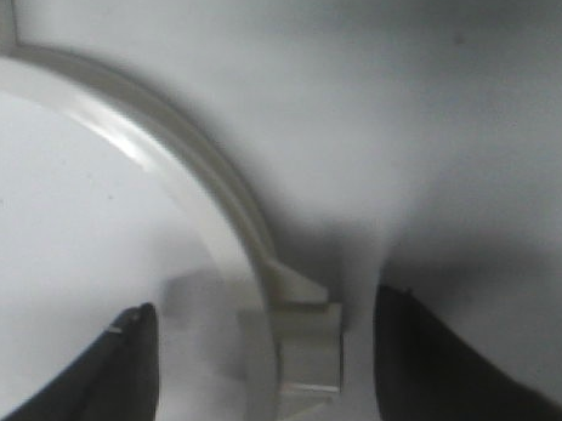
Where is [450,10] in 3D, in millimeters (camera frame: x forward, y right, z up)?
(111, 31, 37)

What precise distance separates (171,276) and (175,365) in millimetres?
22

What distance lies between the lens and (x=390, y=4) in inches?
4.40

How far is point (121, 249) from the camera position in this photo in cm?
13.3

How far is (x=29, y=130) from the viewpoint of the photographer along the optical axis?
12.8 centimetres

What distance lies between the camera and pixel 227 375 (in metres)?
0.139

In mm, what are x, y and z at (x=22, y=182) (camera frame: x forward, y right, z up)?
(132, -58, 6)

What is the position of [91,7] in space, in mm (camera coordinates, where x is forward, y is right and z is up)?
(118, -38, 41)

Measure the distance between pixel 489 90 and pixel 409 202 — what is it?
0.026 metres

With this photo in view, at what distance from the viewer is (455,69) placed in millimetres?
113

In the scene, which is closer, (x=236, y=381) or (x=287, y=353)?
(x=287, y=353)

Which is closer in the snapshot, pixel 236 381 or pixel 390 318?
pixel 390 318

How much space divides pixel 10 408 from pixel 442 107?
124mm

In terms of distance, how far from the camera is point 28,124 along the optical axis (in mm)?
128

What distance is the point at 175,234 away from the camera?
131 millimetres

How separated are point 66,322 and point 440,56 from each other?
101mm

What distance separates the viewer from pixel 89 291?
5.41 inches

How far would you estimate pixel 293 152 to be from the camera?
0.122 metres

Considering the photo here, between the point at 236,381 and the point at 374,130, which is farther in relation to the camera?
the point at 236,381

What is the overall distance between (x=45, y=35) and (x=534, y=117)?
0.322ft
